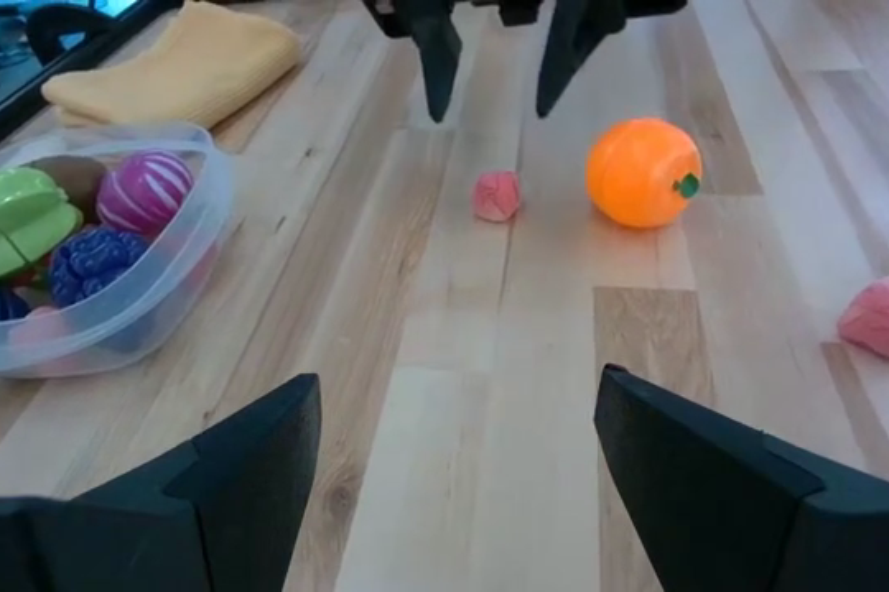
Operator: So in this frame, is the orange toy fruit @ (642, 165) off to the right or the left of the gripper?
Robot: right
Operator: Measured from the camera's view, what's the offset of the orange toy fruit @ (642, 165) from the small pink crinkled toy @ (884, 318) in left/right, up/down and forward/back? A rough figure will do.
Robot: left 7 cm; up 7 cm; forward 5 cm
